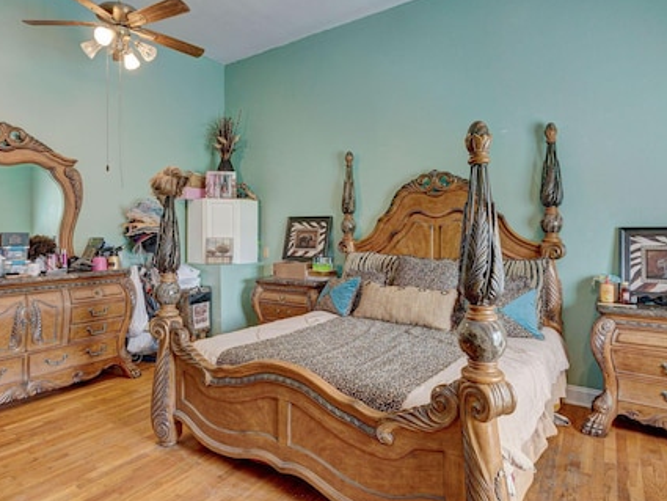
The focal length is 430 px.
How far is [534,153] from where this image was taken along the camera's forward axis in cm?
331

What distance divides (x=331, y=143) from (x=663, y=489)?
3.53m

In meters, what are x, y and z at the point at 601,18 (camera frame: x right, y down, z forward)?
(1.88, -1.64, 3.04)

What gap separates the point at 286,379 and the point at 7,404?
2.52m

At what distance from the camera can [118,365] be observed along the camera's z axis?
3.65 meters

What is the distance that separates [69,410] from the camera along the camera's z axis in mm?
3013

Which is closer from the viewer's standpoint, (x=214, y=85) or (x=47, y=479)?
(x=47, y=479)

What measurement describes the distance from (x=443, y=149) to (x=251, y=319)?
2.67 meters

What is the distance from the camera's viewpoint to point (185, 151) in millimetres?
4738

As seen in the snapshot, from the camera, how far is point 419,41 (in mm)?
3772

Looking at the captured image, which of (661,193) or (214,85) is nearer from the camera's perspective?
(661,193)

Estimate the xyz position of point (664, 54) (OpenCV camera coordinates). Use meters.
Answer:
(2.17, -1.29, 2.85)

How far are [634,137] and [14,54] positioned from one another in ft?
15.5

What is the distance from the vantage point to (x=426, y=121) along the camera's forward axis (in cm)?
376

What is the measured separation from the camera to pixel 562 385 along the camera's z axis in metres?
2.92

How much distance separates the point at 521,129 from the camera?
334 cm

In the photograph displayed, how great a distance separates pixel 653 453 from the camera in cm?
252

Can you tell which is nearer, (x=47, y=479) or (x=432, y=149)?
(x=47, y=479)

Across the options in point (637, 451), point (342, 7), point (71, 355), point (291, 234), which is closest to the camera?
point (637, 451)

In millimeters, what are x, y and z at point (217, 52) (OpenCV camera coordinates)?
(-1349, -2282, 4795)

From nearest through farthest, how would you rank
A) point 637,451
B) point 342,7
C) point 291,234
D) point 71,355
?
point 637,451, point 71,355, point 342,7, point 291,234

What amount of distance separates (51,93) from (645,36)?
459 centimetres

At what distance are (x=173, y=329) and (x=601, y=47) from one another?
3456 millimetres
